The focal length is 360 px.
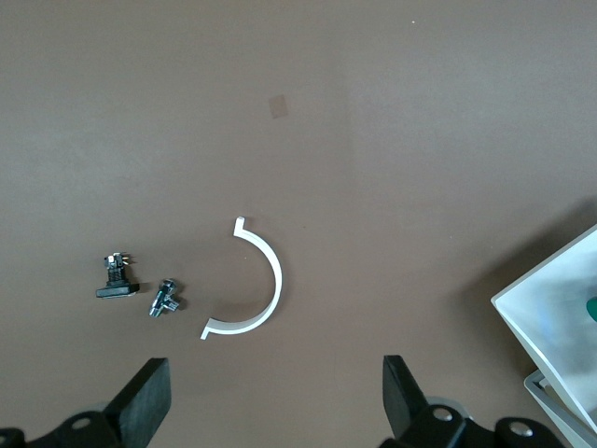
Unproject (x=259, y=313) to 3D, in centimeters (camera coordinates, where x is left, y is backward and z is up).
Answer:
(6.5, -56.2, -13.2)

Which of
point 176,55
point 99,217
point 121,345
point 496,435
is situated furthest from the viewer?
point 121,345

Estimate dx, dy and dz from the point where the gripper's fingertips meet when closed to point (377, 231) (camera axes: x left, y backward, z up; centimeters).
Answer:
(-12.3, -37.1, 5.6)

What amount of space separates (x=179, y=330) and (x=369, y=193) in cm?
36.4

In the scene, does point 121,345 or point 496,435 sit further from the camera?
point 121,345

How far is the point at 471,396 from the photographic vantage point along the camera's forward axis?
579mm

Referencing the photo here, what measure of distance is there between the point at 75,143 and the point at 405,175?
481 mm

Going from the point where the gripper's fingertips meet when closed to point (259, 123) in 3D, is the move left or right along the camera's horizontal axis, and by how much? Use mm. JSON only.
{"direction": "left", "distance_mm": 49}

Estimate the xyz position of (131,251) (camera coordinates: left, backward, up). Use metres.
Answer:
(0.258, -0.548, -0.036)

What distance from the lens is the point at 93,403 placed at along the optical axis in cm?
59.5

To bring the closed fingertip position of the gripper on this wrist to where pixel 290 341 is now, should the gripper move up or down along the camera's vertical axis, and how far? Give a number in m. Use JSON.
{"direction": "down", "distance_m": 0.116}

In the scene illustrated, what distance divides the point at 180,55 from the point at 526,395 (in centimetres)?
74.0

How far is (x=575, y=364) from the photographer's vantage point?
539mm

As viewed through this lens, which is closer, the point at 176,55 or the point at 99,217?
the point at 176,55

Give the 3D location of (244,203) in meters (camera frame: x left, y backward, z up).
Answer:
(0.083, -0.532, 0.037)

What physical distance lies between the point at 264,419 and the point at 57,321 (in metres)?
0.369

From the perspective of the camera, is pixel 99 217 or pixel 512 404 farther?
pixel 512 404

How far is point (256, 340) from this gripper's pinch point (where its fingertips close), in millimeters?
425

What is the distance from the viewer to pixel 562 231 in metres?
0.531

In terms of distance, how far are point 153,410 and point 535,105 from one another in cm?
58.1

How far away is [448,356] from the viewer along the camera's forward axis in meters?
0.568

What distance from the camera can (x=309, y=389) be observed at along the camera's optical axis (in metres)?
0.583

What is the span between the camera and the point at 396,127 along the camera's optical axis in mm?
509

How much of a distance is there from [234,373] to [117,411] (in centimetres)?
50.1

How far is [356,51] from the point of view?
49.2 cm

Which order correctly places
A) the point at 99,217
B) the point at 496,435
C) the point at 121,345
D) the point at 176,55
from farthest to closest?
the point at 121,345 > the point at 99,217 > the point at 176,55 > the point at 496,435

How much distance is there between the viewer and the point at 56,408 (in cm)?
59.7
